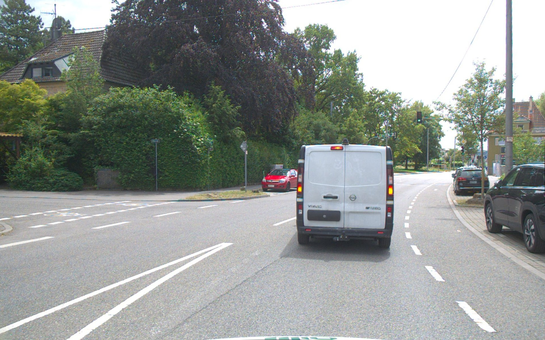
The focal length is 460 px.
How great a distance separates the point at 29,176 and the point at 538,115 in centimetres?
8014

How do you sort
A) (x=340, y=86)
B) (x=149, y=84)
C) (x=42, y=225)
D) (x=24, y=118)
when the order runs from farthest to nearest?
(x=340, y=86) > (x=149, y=84) > (x=24, y=118) > (x=42, y=225)

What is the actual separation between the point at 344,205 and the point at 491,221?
526cm

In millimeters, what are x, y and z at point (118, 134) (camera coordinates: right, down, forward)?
(-8744, -1745, 25252)

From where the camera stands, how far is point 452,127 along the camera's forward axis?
21.1m

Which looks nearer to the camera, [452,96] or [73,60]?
[452,96]

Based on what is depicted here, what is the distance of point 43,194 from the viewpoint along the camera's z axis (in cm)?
2243

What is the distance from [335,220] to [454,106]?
15471 mm

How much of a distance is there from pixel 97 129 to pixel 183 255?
18906 mm

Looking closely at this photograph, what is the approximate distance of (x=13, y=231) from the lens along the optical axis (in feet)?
38.2

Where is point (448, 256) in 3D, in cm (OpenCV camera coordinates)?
(306, 153, 819)

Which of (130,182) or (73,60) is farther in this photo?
(73,60)

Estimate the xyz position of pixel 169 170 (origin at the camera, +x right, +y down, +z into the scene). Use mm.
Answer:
(-6119, 154, 26109)

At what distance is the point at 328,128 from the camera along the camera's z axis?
49.3m

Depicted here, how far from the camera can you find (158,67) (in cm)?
3315

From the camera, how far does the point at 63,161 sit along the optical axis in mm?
25632

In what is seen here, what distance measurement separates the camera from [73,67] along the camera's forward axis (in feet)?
92.2

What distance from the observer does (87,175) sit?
87.4 ft

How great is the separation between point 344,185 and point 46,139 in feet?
76.7

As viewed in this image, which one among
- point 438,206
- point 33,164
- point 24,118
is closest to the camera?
point 438,206

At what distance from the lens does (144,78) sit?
37193 mm

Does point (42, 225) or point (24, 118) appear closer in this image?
point (42, 225)

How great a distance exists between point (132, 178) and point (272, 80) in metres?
12.5
